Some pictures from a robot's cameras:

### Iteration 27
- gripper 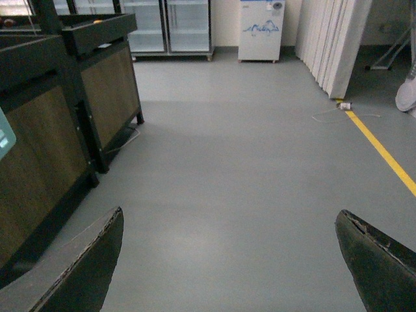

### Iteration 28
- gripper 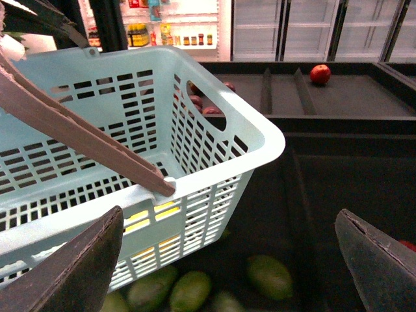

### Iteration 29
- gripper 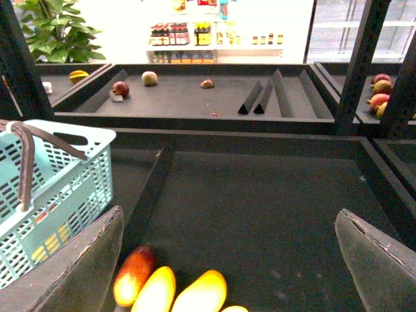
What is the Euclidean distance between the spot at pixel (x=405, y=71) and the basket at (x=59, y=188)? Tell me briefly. Just about 0.890 m.
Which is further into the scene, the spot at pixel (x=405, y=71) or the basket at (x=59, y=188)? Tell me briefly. It's the spot at pixel (x=405, y=71).
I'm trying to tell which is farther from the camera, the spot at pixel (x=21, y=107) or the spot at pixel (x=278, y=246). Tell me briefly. That's the spot at pixel (x=21, y=107).
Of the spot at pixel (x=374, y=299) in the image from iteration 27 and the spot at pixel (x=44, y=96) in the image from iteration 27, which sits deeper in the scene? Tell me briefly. I think the spot at pixel (x=44, y=96) in the image from iteration 27.
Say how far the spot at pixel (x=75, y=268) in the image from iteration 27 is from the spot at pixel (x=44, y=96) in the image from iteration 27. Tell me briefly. About 1.103 m.
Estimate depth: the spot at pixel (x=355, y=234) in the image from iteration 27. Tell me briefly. 0.087 m from the camera.
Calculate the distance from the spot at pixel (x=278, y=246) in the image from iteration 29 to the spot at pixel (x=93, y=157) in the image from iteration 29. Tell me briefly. That's roughly 0.433 m.
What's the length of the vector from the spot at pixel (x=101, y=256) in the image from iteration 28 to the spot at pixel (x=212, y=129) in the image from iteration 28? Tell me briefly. Straight line: 0.256 m.
